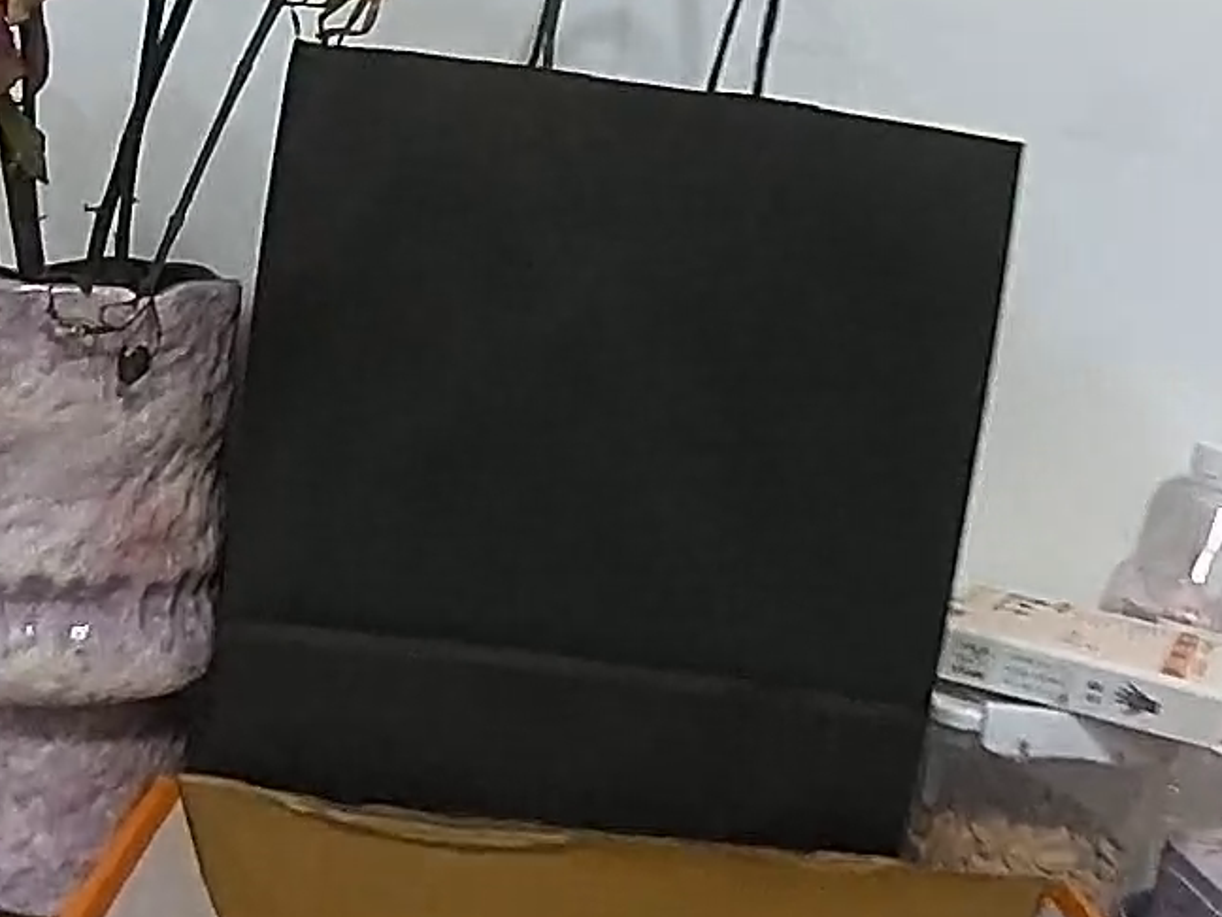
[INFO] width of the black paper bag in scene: 25 centimetres.
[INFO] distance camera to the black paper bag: 47 centimetres.
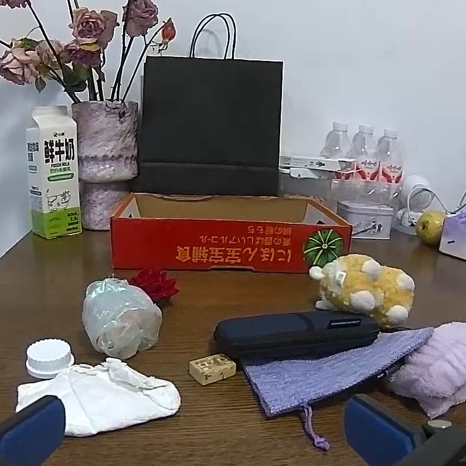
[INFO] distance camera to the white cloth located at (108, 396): 30 centimetres.
